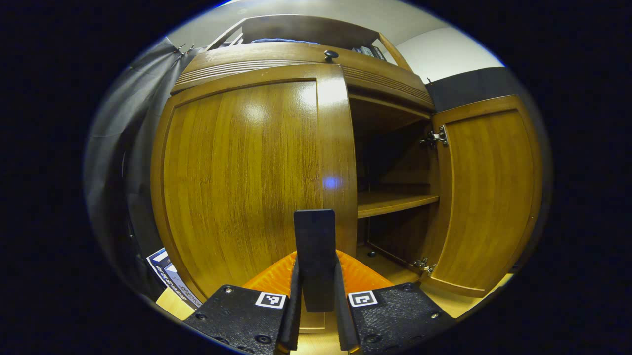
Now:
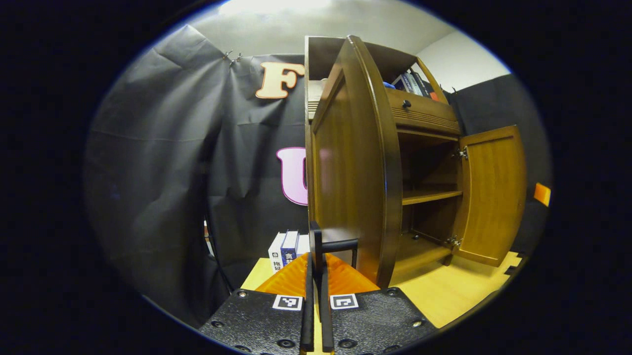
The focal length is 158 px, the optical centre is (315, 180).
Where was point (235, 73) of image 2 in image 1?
[179, 65]
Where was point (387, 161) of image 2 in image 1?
moved
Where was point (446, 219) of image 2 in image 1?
[412, 240]
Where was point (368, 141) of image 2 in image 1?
moved
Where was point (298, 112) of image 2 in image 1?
hidden
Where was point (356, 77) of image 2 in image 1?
moved
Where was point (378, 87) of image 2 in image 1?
moved
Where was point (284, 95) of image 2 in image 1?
hidden
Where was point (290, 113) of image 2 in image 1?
hidden
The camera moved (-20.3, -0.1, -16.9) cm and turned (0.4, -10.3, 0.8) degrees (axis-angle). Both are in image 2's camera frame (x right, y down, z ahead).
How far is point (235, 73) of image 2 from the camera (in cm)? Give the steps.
Same point in image 1: (179, 65)
Lens distortion: too large to triangulate
Depth ≈ 60.6 cm
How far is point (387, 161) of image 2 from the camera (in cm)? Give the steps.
Same point in image 1: it moved, so can't triangulate
Depth ≈ 9.6 cm
